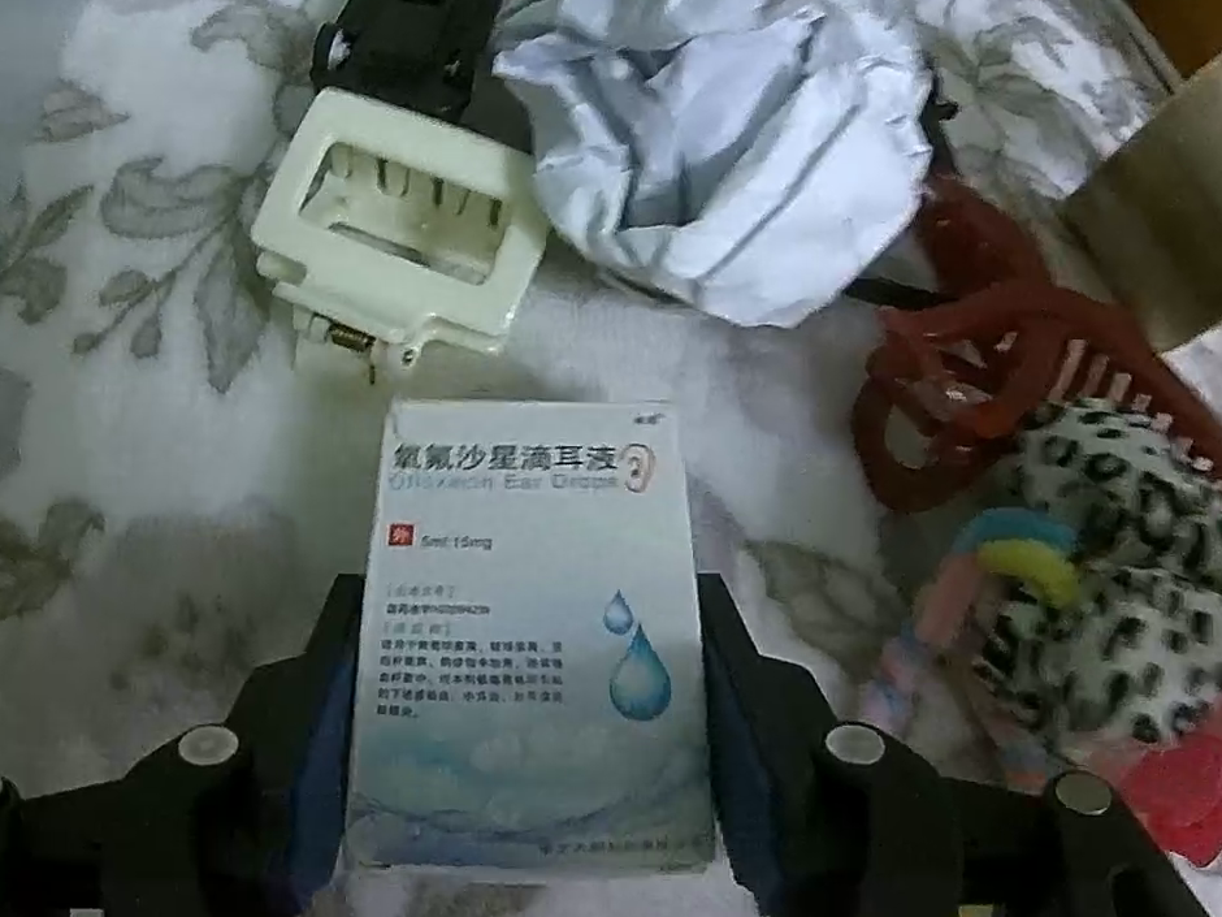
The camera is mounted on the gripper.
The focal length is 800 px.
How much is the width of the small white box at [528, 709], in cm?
4.5 centimetres
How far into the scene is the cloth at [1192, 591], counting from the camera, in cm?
That's 8.9 centimetres.
